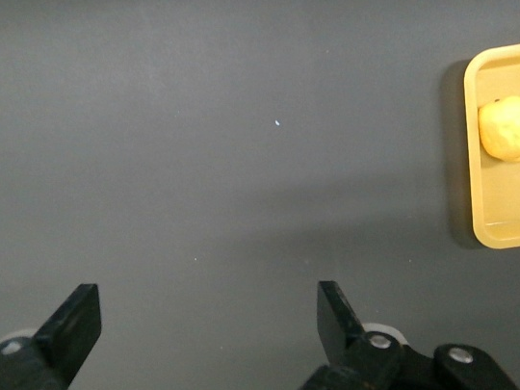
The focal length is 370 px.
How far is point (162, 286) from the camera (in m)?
0.53
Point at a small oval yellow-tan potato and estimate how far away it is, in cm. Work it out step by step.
Position in the image: (509, 118)
Opposite edges: (508, 97), (508, 161)
Size in pixels = 161 - 97 = 64 px
Actual size ~ 8.0 cm
Distance = focal length * actual size / size in pixels = 370 * 8.0 / 64 = 46.2 cm
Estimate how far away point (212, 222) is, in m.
0.52
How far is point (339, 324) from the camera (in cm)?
11.8
